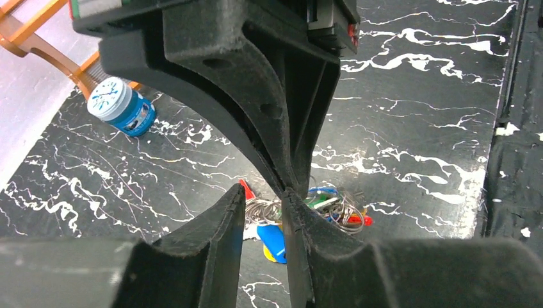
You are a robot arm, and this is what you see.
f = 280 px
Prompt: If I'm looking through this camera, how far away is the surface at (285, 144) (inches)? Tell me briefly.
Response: 4.6 inches from the camera.

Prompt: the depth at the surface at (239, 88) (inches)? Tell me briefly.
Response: 3.4 inches, roughly.

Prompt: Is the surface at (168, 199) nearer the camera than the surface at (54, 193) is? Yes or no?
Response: yes

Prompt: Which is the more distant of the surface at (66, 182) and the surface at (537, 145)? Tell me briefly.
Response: the surface at (66, 182)

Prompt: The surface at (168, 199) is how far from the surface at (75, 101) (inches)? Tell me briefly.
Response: Estimated: 13.9 inches.

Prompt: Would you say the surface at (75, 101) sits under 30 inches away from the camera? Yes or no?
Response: yes

